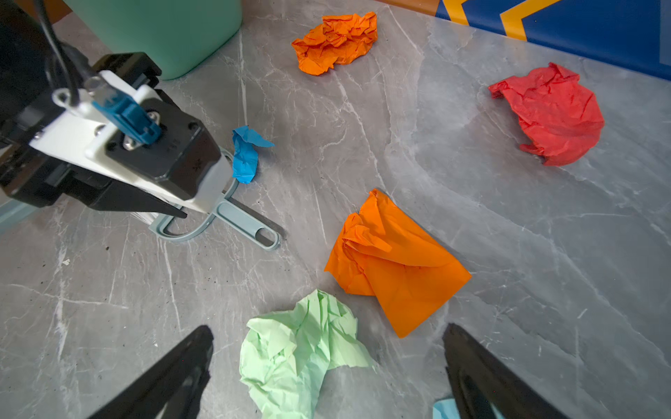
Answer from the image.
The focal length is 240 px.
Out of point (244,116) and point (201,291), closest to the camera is point (201,291).
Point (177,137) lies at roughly 4.0 inches from the camera.
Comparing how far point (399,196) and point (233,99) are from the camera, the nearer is point (399,196).
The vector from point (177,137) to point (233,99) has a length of 9.5 inches.
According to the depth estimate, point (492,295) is 7.8 inches from the camera.
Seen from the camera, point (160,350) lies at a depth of 7.9 inches.
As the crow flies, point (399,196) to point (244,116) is 8.3 inches.
